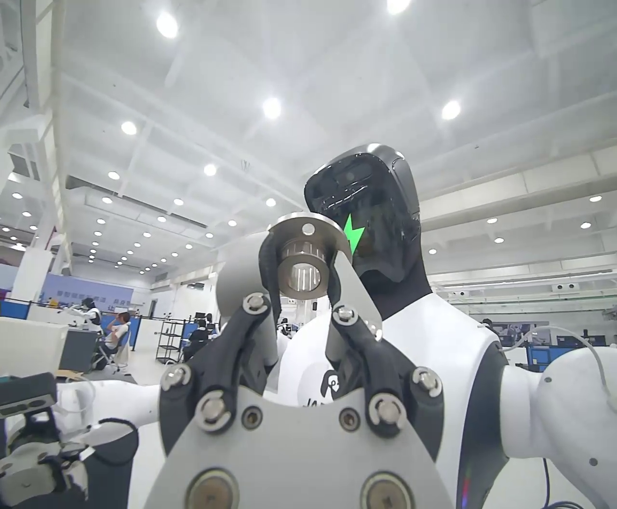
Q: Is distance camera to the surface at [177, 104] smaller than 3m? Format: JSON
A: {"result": false}
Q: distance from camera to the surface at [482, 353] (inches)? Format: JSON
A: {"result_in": 9.4}
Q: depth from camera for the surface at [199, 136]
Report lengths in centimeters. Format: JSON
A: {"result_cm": 435.4}
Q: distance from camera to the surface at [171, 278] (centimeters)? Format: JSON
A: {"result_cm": 712.4}
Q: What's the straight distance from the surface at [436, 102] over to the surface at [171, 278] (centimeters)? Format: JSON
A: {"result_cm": 778.0}
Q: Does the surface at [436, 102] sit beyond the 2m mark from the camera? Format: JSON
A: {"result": true}
